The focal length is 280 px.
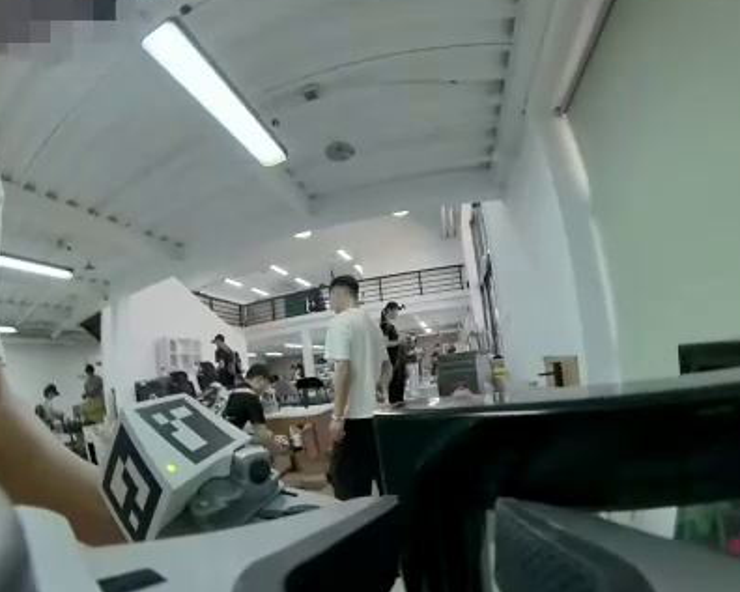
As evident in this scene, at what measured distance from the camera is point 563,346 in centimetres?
147.1

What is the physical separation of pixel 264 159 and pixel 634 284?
236.7 cm

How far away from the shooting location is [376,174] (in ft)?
9.17

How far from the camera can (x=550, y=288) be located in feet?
5.42

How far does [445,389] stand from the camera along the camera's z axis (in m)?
2.82

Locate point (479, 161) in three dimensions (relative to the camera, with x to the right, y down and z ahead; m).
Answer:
(0.974, -1.337, 2.555)

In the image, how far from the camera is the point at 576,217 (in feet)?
4.42

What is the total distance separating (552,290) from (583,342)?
509 millimetres

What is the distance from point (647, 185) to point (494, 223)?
94.86 inches

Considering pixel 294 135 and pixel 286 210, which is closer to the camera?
pixel 294 135

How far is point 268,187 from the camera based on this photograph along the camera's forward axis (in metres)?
2.79

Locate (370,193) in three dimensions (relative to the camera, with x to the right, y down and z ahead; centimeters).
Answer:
(-1.5, -105.8, 297.9)

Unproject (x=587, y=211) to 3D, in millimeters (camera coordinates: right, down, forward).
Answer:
(1198, -554, 1332)

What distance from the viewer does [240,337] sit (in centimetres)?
626.0

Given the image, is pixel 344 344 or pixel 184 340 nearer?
pixel 344 344

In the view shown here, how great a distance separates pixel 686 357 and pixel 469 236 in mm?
5088

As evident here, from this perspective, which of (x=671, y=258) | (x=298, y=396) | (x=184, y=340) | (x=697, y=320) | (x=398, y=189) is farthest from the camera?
(x=184, y=340)

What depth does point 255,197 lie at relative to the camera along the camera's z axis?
114.22 inches

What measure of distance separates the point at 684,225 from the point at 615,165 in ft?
1.80

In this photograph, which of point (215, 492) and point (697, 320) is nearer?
point (215, 492)

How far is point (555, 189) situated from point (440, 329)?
13.878 feet

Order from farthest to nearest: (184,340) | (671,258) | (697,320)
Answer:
(184,340) → (671,258) → (697,320)

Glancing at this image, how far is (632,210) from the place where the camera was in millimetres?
966
